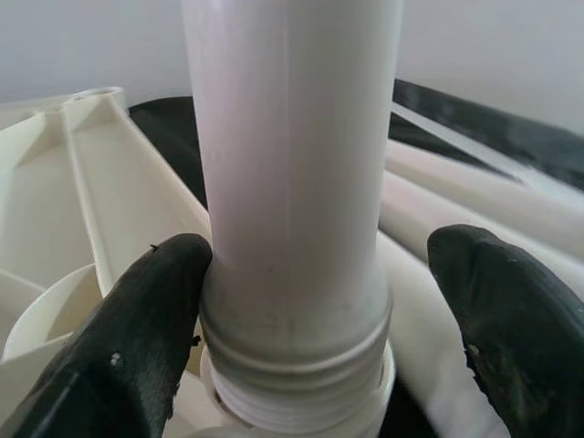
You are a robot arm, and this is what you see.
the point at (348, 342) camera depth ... 7.8cm
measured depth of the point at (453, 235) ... 9.0cm
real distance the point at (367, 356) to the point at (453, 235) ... 3.6cm
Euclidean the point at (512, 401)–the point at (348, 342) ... 3.2cm
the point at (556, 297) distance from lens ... 6.4cm
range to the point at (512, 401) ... 6.7cm
